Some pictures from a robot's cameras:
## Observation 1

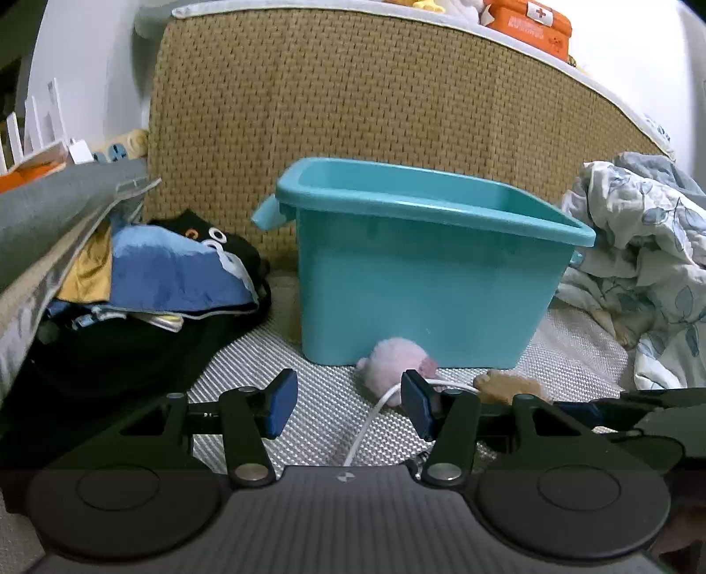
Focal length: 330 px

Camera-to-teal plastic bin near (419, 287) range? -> Around 244 millimeters
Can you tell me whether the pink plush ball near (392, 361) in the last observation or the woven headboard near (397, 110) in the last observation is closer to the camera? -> The pink plush ball
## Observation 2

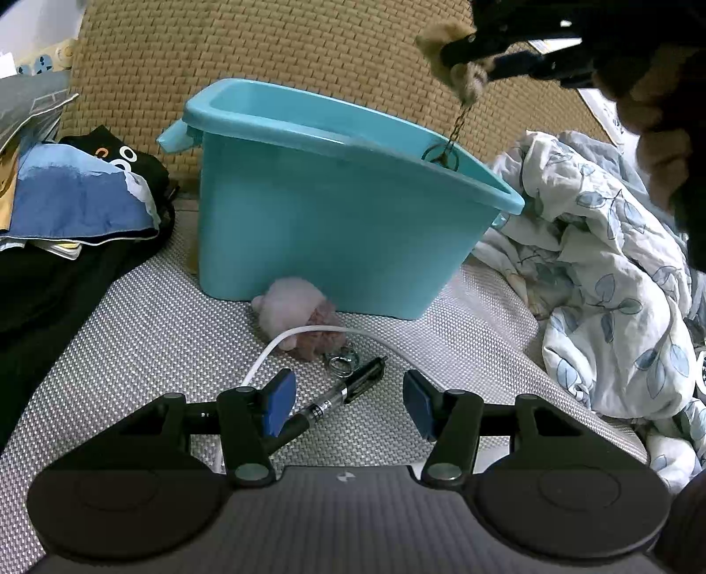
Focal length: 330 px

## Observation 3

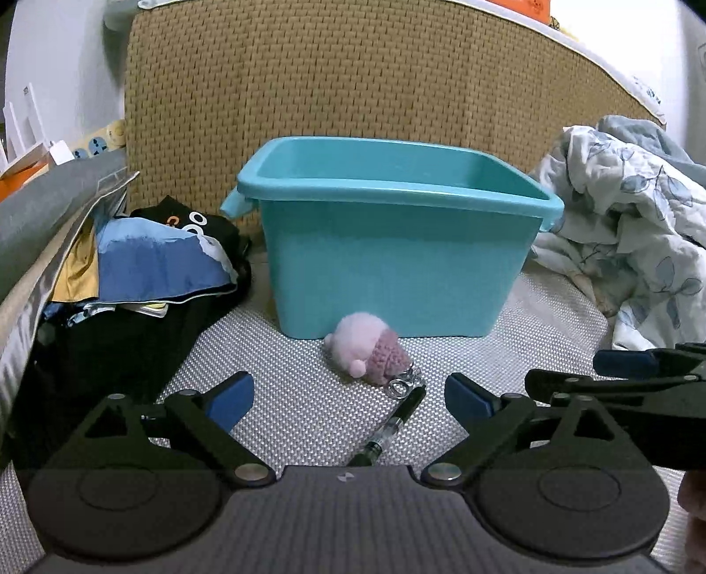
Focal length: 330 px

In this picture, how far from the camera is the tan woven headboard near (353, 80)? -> Around 406 millimeters
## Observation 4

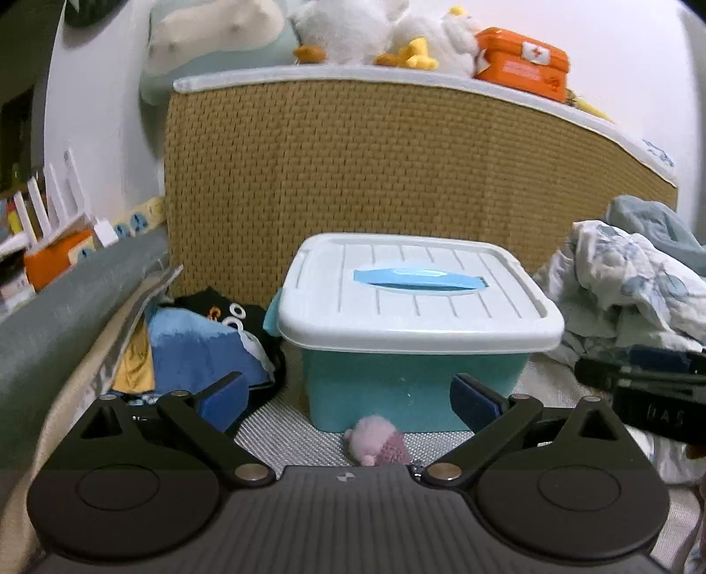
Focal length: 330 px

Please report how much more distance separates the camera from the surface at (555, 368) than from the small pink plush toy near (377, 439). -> Around 130 millimeters
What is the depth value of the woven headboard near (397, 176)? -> Around 493 millimeters
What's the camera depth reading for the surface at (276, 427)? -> Around 353 millimeters
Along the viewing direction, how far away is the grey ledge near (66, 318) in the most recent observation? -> Around 253 millimeters
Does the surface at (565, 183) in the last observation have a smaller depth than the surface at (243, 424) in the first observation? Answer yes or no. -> No
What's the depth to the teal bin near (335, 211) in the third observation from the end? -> Around 219 millimeters
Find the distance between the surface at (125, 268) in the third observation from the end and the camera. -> Around 244 millimeters
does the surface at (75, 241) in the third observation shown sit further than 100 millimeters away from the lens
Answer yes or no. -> Yes
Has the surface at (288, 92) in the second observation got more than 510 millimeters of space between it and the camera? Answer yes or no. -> No
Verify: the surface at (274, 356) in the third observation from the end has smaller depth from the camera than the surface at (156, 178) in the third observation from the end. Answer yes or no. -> Yes
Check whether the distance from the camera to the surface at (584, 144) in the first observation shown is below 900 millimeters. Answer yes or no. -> Yes
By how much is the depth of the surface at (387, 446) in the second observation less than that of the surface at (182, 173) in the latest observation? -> 266 millimeters
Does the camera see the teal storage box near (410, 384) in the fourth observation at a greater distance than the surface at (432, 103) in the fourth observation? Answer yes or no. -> No
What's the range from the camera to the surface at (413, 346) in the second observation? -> Around 297 millimeters
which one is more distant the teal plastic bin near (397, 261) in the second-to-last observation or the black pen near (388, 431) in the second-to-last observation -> The teal plastic bin
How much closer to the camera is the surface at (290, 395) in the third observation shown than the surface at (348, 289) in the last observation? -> 50 millimeters
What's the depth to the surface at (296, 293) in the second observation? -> Around 229 millimeters
